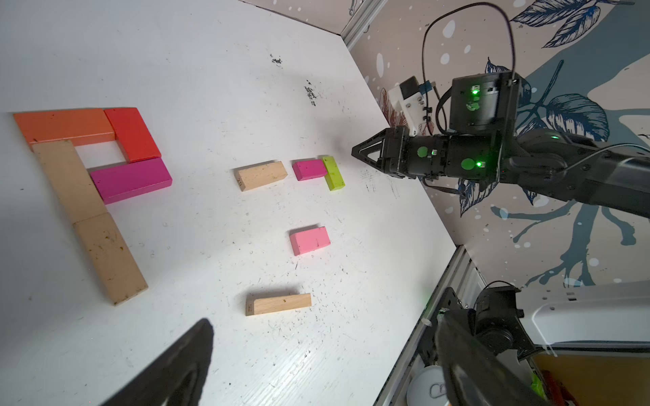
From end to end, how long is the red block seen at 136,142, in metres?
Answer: It comes to about 0.060 metres.
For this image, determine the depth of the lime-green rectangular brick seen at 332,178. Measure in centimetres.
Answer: Maybe 41.9 centimetres.
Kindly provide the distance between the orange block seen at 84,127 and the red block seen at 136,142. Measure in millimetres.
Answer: It's about 41 millimetres.
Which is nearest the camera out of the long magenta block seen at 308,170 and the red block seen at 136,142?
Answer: The red block is the nearer one.
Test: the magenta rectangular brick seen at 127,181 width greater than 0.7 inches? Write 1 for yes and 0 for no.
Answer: 1
